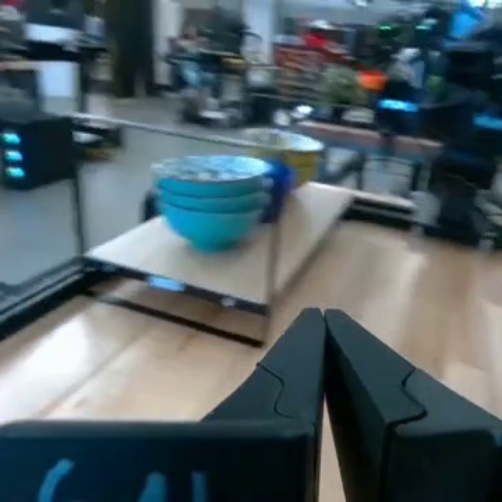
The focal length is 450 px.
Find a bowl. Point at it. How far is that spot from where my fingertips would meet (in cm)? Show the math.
Where the fingertips would meet: pixel (329, 334), depth ≈ 11.0 cm
Bowl: pixel (215, 230), depth ≈ 45.3 cm
Ahead = object depth − fingertip depth = 45.3 − 11.0 = 34.3 cm
Right of the fingertips ≈ -8.2 cm
Down from the fingertips ≈ -4.3 cm
Distance = √(ahead² + right² + down²) = √(34.3² + (-8.2)² + (-4.3)²) = 35.5 cm
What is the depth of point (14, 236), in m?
2.460
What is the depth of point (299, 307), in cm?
48.9
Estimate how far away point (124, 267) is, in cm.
43.7
